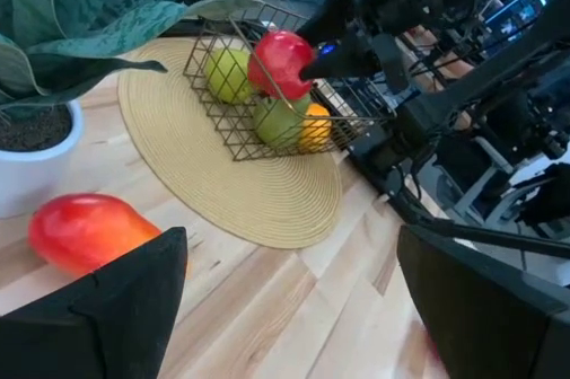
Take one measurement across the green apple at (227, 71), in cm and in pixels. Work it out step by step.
True size ≈ 7.2 cm
Endpoints: (225, 49), (232, 103)
Apparent size = sqrt((232 - 225)^2 + (103 - 49)^2) = 54 px
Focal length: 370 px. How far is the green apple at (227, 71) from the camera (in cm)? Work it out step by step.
Distance from the camera = focal length * true size / apparent size = 370 * 7.2 / 54 = 49.3 cm
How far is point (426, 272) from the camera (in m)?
0.091
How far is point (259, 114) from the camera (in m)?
0.522
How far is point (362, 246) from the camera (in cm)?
54.2
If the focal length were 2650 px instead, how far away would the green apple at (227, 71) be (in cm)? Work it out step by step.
Distance from the camera = focal length * true size / apparent size = 2650 * 7.2 / 54 = 353.3 cm
